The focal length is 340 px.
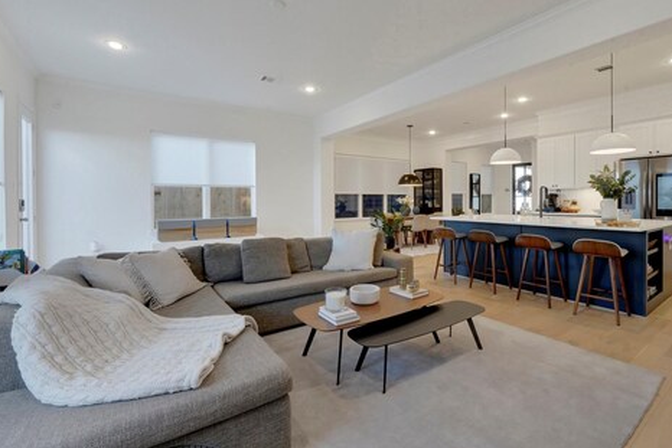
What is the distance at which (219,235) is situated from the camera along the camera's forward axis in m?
5.97

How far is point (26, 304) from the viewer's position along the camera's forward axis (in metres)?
1.77

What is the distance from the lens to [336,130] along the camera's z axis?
6063 mm

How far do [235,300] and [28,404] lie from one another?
5.25ft

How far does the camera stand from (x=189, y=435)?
1531mm

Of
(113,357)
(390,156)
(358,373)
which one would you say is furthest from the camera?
(390,156)

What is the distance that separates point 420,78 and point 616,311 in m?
3.31

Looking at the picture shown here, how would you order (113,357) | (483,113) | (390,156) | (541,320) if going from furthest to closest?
(390,156), (483,113), (541,320), (113,357)

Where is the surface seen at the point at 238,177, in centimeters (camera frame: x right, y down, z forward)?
(-162, -83, 624)

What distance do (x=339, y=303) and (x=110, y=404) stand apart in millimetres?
1294

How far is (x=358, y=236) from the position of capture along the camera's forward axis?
398 centimetres

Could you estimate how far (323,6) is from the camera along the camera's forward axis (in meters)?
2.81

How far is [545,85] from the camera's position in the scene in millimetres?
4532

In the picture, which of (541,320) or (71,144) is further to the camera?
(71,144)

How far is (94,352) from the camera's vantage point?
5.91ft

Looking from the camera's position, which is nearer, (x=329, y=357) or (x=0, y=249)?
(x=329, y=357)

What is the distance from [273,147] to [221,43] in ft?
9.25

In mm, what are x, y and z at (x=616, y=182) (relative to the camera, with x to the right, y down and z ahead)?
(3284, -487, 3573)

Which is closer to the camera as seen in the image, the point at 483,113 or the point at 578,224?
the point at 578,224

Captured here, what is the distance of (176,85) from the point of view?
16.6 ft

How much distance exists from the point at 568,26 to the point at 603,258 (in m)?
2.41

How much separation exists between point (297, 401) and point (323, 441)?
0.41m

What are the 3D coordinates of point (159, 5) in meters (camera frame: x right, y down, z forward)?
(-1.42, -1.82, 2.96)
